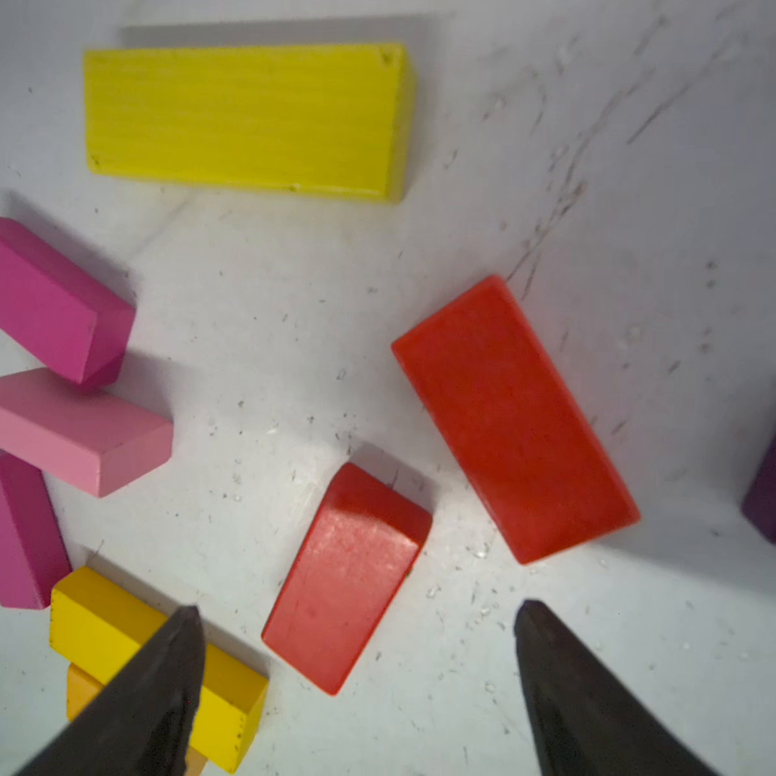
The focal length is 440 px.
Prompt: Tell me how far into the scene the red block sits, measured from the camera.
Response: ~12.1 cm.

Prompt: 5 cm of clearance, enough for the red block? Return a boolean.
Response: True

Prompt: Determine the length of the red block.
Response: ~6.2 cm.

